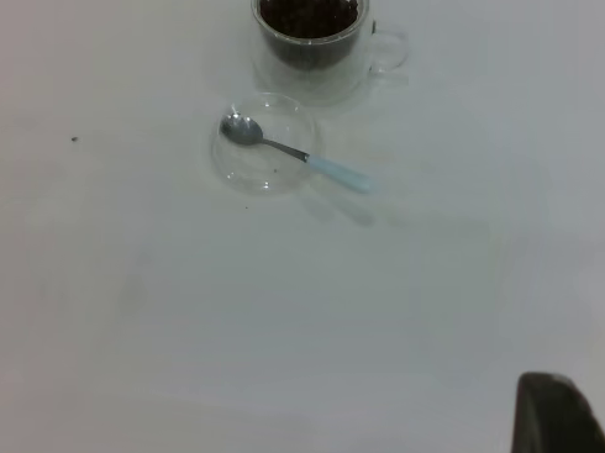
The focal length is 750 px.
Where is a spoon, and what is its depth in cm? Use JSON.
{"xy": [237, 127], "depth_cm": 57.9}
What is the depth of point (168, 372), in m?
0.482
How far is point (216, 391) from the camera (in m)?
0.475
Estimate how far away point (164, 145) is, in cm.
57.5
